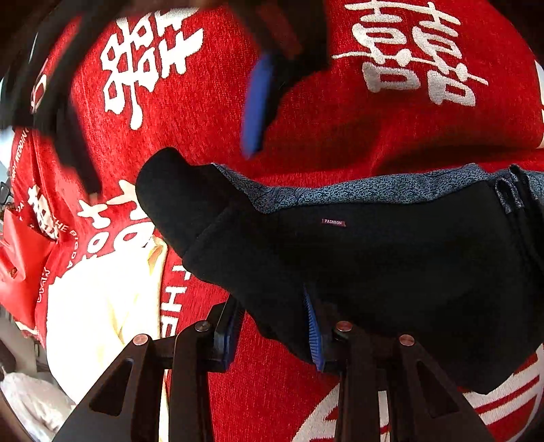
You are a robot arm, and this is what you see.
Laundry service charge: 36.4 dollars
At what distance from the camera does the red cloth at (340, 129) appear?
21.6 centimeters
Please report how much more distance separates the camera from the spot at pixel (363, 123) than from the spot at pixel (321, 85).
2.7 centimeters
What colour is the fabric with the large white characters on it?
The fabric with the large white characters is red.
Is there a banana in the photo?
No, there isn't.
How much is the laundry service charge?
The laundry service charge is 36.4 dollars.
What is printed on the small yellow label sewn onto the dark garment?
The small label on the dark garment is not yellow but pinkish-red.
